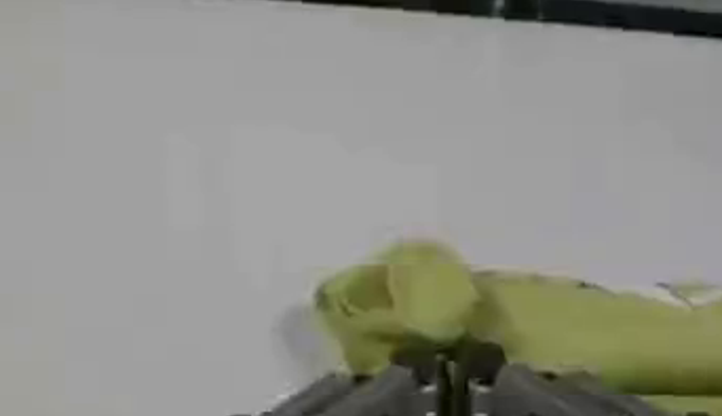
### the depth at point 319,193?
It's roughly 34.1 centimetres from the lens.

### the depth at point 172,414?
It's roughly 22.4 centimetres from the lens.

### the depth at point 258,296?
It's roughly 27.3 centimetres from the lens.

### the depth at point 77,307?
It's roughly 25.9 centimetres from the lens.

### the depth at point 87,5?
It's roughly 51.5 centimetres from the lens.

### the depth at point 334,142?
It's roughly 38.6 centimetres from the lens.

